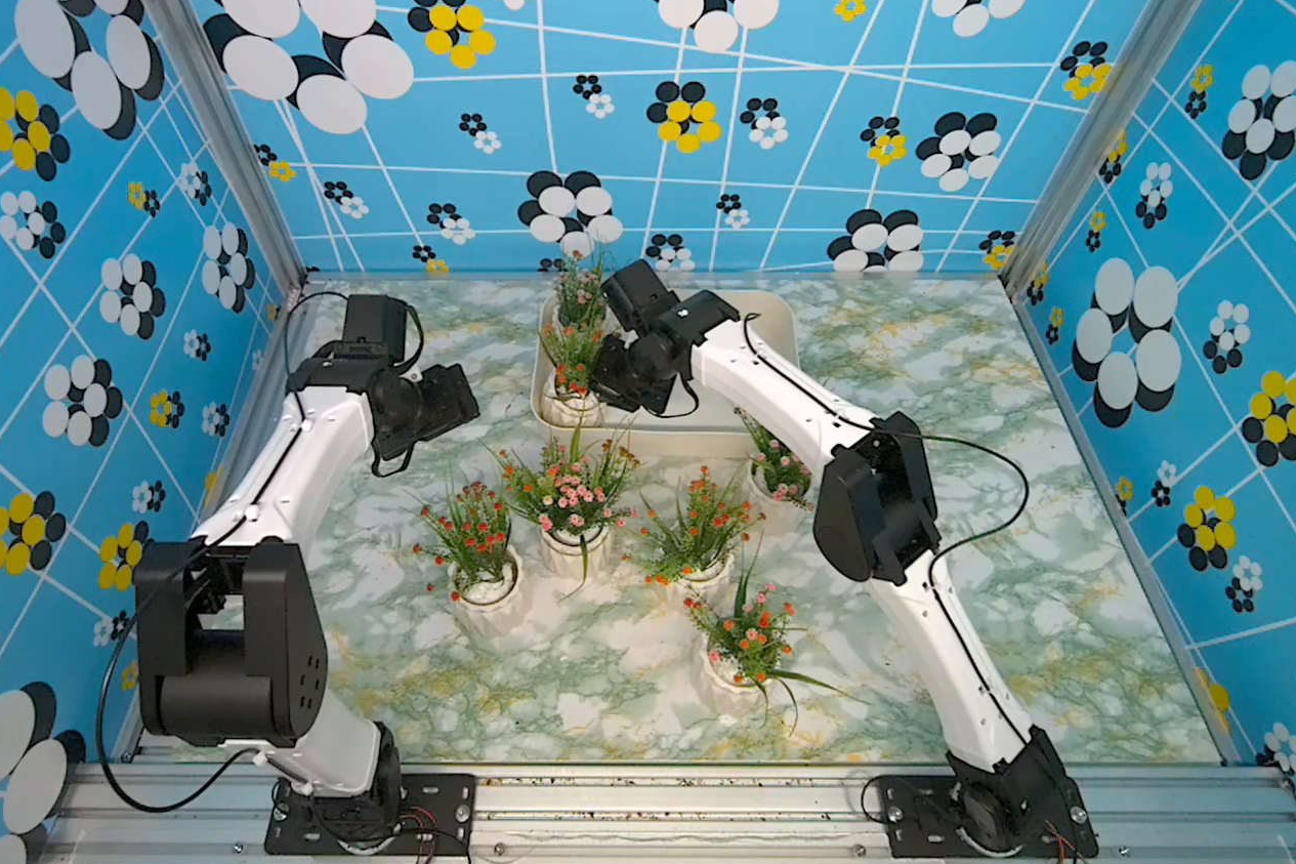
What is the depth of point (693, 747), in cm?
79.8
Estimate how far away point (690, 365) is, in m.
0.738
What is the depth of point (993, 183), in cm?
113.2
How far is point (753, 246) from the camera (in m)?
1.235
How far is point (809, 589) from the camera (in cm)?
90.8
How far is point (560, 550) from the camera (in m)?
0.859
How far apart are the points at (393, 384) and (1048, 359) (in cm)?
101.4
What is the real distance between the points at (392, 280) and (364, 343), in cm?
56.3
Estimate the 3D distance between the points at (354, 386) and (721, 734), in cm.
53.6
